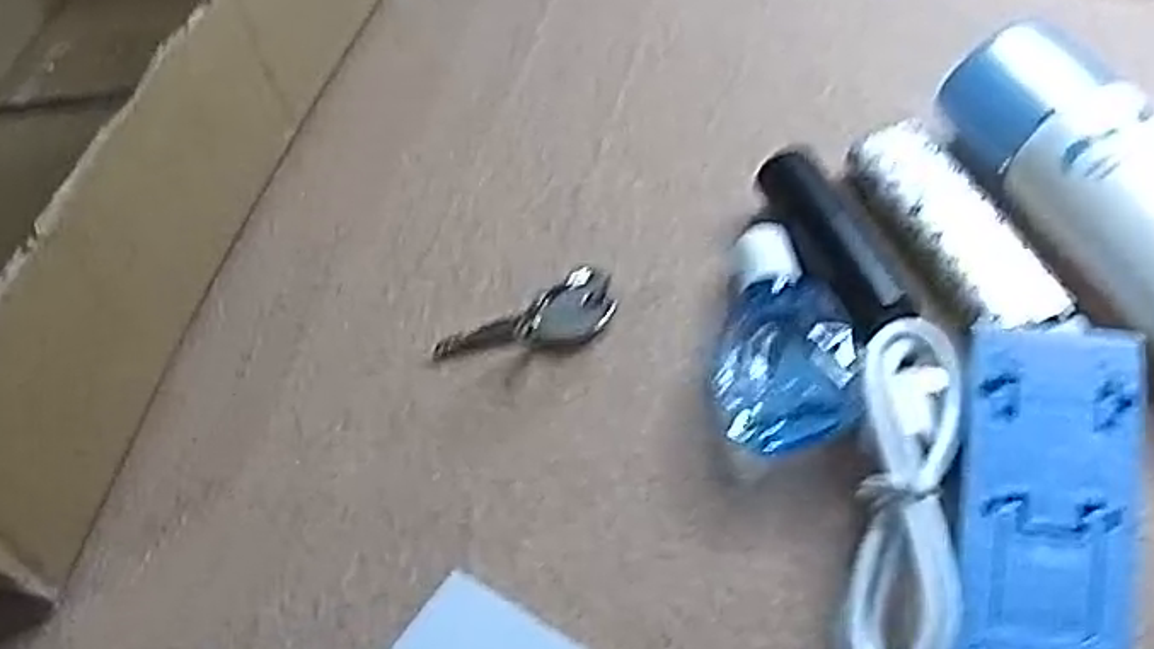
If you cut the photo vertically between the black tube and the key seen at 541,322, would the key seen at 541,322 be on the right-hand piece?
No
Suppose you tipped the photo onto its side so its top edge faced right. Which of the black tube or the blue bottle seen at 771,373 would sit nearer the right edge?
The black tube
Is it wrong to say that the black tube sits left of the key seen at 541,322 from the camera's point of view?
Yes
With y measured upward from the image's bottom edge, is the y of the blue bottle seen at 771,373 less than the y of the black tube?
Yes
